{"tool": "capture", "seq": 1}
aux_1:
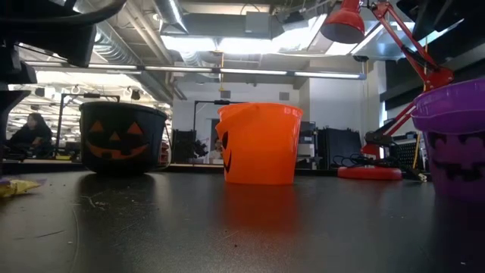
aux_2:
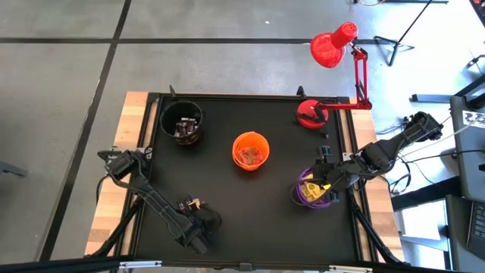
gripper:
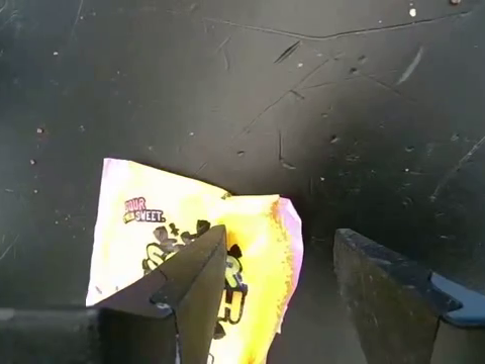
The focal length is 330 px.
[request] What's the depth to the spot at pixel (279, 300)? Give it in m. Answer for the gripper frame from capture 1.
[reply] about 0.106 m
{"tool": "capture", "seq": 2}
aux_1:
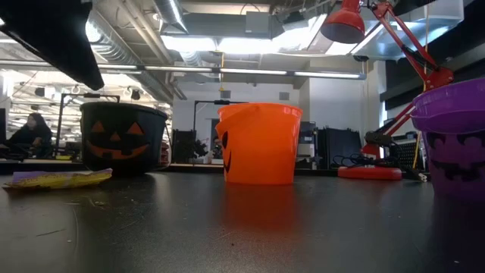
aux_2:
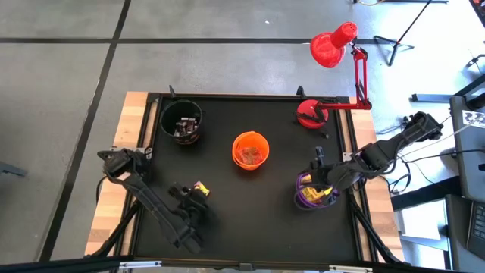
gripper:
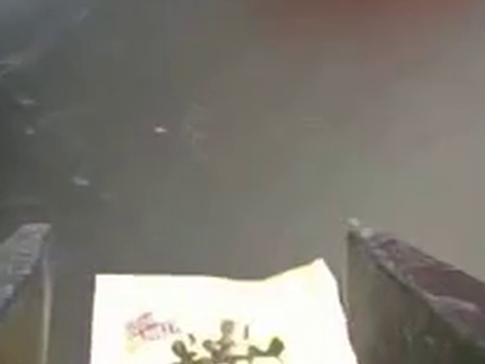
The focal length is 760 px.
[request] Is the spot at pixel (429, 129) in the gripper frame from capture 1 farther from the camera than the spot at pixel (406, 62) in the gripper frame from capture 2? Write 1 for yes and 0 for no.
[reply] 0
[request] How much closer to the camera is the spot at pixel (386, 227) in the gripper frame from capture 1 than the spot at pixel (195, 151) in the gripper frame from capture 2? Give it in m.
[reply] 0.145 m
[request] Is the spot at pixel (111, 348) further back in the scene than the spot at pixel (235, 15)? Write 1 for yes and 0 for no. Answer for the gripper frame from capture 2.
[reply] 0
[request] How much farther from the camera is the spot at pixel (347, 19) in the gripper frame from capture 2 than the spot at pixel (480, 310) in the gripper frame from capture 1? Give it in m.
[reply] 0.198 m
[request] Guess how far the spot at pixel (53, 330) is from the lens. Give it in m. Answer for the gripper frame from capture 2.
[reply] about 0.233 m
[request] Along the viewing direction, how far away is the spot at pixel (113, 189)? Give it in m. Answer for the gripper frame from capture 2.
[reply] about 0.246 m
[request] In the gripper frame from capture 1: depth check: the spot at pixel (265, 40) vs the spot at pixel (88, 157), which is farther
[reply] the spot at pixel (88, 157)
